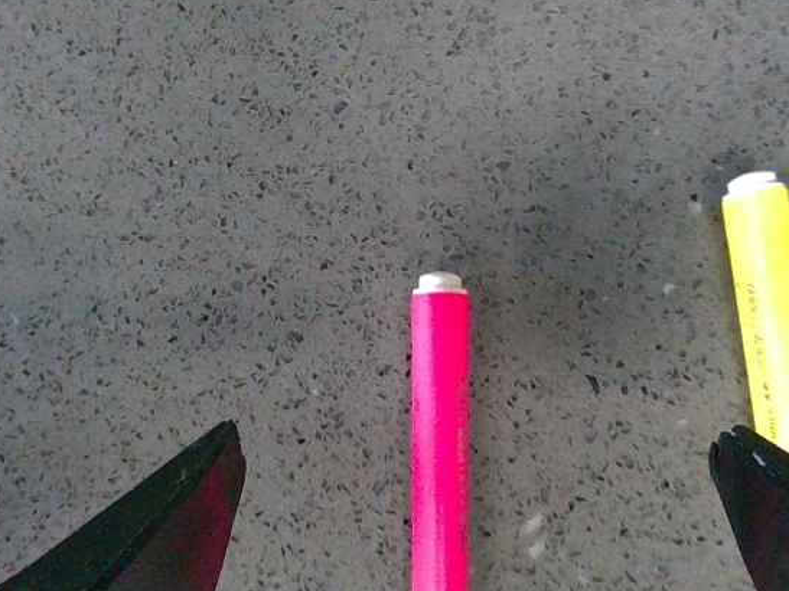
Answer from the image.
Distance from the end of the fingers to the pink pen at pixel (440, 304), please. No need to be exact. Write numbers in words. Five centimetres
